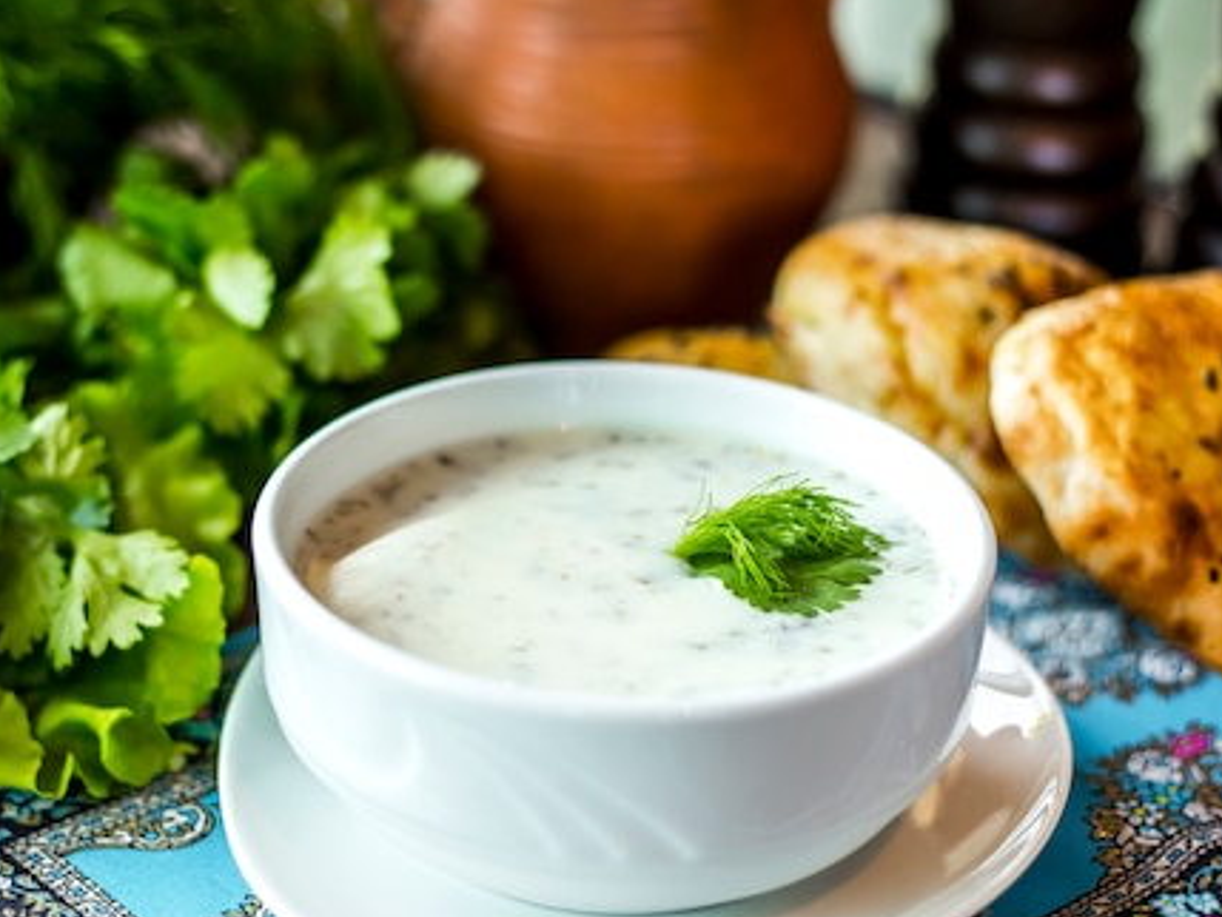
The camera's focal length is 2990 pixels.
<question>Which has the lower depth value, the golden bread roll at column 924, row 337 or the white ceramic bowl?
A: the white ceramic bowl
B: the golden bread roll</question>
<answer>A</answer>
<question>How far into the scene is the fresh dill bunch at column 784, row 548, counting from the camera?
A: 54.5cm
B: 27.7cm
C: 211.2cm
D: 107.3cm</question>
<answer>A</answer>
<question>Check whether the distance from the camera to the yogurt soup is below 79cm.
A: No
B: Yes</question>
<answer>B</answer>
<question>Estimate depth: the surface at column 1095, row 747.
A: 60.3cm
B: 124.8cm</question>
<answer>A</answer>
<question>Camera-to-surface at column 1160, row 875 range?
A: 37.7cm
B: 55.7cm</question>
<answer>B</answer>
